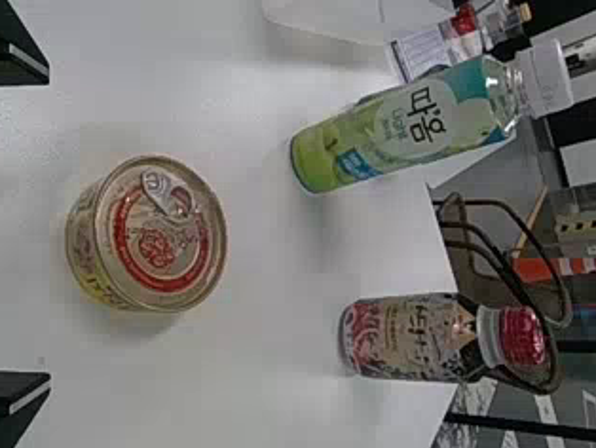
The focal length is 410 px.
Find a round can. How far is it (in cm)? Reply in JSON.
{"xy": [145, 224], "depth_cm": 19.3}
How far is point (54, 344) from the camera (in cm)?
18.0
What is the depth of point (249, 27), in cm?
33.3
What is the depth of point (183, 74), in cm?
26.9
